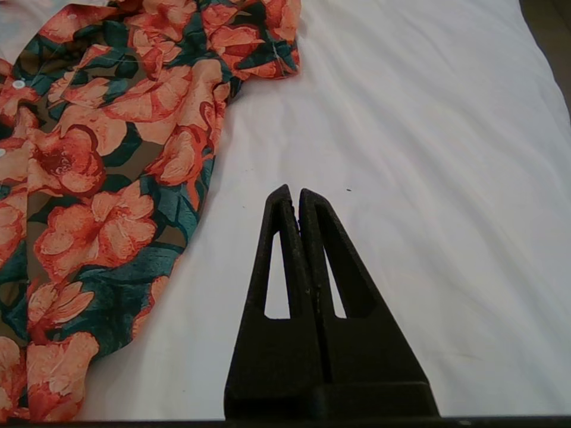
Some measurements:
Taking depth into account, the spot at <181, 255> and the spot at <202, 349> are 7.8 centimeters apart.
Taking depth into account, the spot at <20, 325> and the spot at <211, 128> are 22.1 centimeters apart.
Taking depth into account, the spot at <557, 348> and the spot at <564, 245> are 8.9 centimeters apart.
In this image, the depth of the spot at <564, 245> is roughly 31.3 centimeters.
From the viewpoint of this photo, the spot at <202, 349> is 26.6 centimeters away.
From where the picture was taken, the spot at <181, 255> is about 30.6 centimeters away.
From the camera's viewpoint, the farther of the spot at <211, 128> and the spot at <20, 325> is the spot at <211, 128>.
